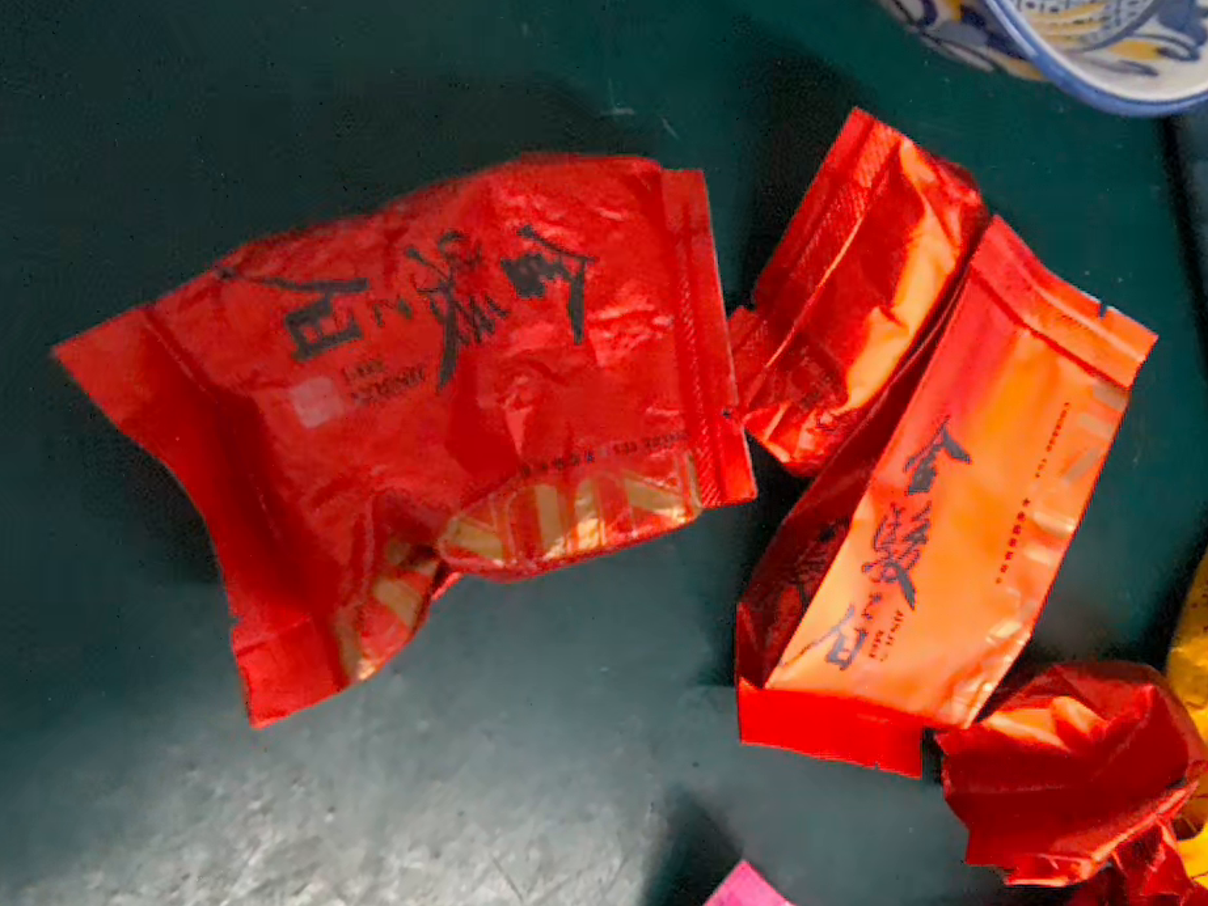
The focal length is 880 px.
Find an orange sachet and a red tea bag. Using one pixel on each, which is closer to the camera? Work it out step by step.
Orange sachet: at (891, 605), depth ≈ 16.4 cm
Red tea bag: at (436, 392), depth ≈ 11.7 cm
Comparison: 11.7 < 16.4
Answer: red tea bag
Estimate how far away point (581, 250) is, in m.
0.130
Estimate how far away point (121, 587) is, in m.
0.126
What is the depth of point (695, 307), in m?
0.140
